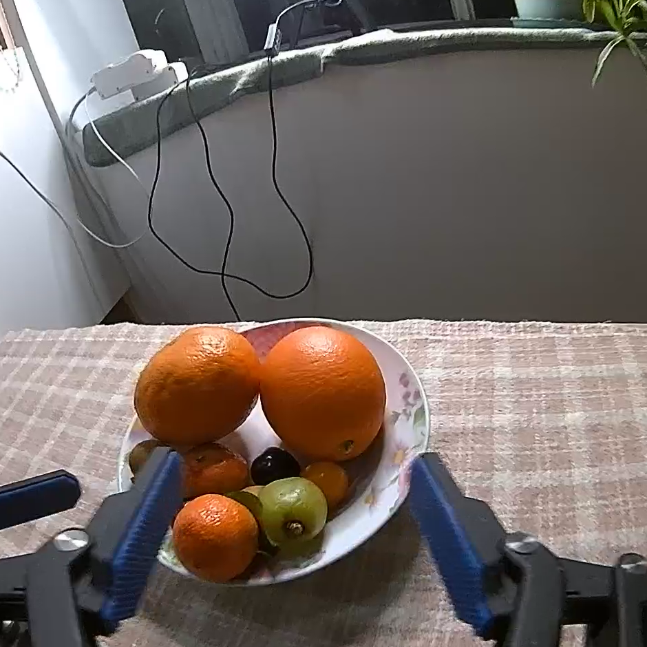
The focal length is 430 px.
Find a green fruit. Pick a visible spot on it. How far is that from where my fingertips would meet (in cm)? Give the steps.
Where the fingertips would meet: pixel (296, 465), depth ≈ 12.9 cm
Green fruit: pixel (294, 505), depth ≈ 16.7 cm
Forward = object depth - fingertip depth = 16.7 - 12.9 = 3.8 cm
Right of the fingertips ≈ 0.0 cm
Down from the fingertips ≈ 2.8 cm
Total distance = √(forward² + right² + down²) = √(3.8² + 0.0² + 2.8²) = 4.7 cm
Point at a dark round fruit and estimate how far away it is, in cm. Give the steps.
Position in the image: (272, 465)
Edges: (250, 470), (294, 458)
Apparent size = √((294 - 250)² + (470 - 458)²) = 46 px
Actual size ≈ 2.4 cm
Depth = focal length · actual size / apparent size = 430 · 2.4 / 46 = 22.4 cm
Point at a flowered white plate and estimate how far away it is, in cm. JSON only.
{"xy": [378, 474], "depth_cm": 19.8}
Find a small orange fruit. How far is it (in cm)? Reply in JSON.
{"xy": [214, 531], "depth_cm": 15.3}
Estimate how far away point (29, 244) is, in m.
0.555
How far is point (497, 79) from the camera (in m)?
0.374
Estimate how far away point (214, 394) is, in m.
0.207
